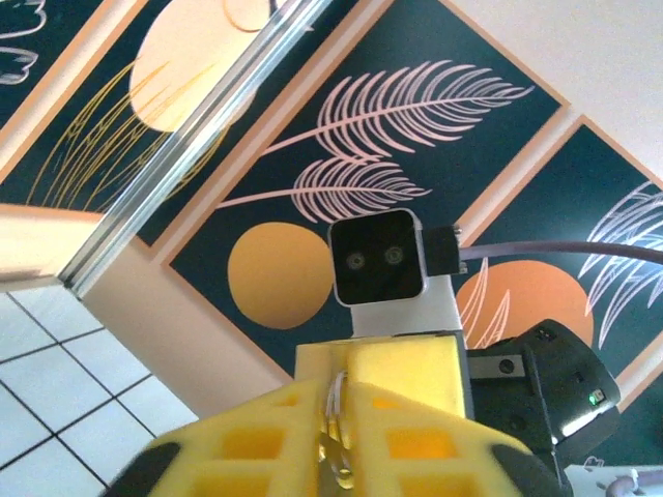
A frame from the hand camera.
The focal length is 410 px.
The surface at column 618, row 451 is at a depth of 64 cm.
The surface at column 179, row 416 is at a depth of 57 cm.
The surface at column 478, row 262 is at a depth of 65 cm.
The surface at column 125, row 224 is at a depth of 67 cm.
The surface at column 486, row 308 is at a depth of 65 cm.
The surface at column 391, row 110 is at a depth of 65 cm.
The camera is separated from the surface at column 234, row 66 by 64 cm.
